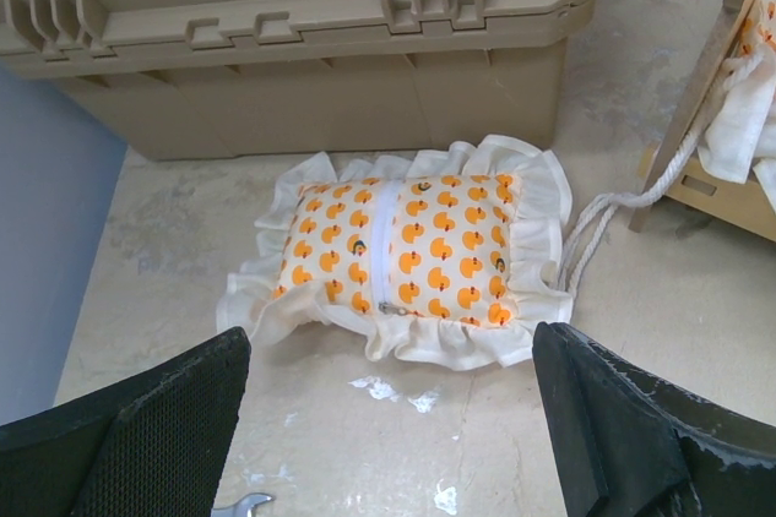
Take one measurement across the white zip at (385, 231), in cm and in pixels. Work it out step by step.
Real span ≈ 10.1 cm
Endpoints: (379, 308), (389, 180)
Span in pixels = √((389 − 379)² + (308 − 180)²) = 128 px
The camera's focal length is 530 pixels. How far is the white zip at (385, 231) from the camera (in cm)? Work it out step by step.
Distance from the camera = focal length × real span / span in pixels = 530 × 10.1 / 128 = 41.8 cm
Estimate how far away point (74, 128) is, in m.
0.512
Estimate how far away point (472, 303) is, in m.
0.364
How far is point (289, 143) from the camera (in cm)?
49.2
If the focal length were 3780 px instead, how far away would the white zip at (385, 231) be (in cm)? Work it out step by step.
Distance from the camera = focal length × real span / span in pixels = 3780 × 10.1 / 128 = 298.3 cm
